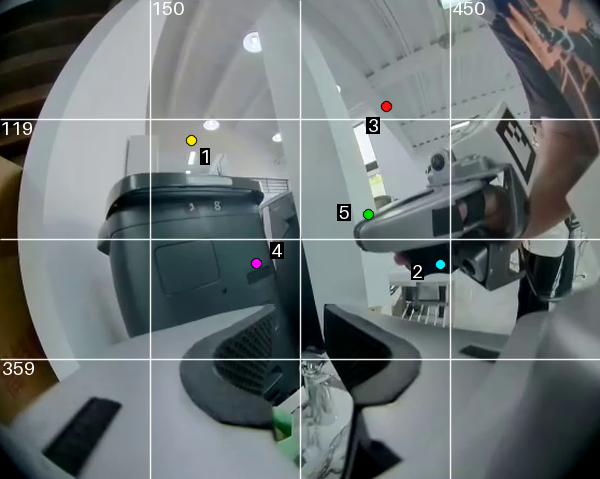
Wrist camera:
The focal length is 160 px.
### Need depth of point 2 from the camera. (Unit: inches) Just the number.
5.4

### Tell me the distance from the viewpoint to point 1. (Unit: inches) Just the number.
162.5

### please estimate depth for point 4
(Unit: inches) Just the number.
21.7

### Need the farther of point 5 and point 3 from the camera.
point 3

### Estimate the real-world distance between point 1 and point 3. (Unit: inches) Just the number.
218.1

